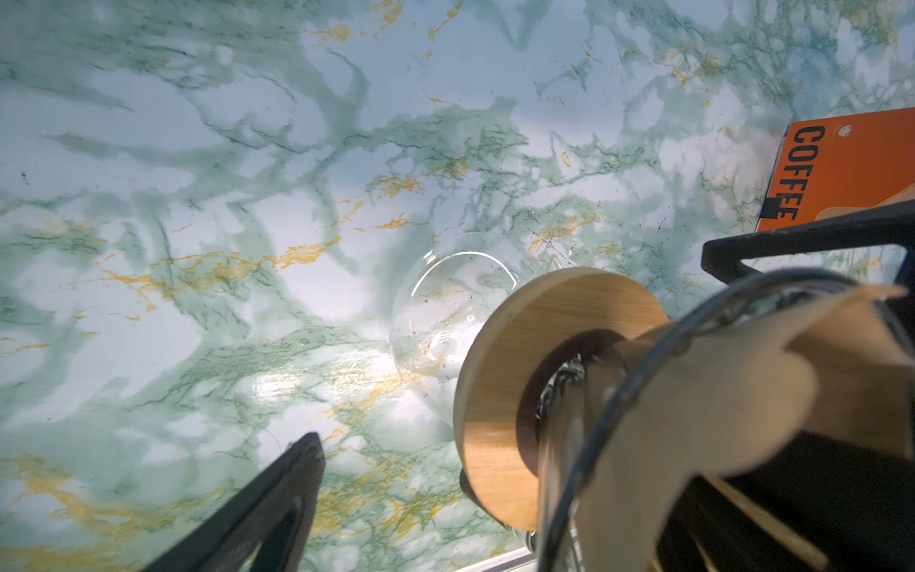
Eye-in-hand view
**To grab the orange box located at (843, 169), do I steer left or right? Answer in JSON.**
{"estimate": "right"}

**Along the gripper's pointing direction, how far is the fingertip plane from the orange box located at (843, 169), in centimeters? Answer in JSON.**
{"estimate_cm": 23.1}

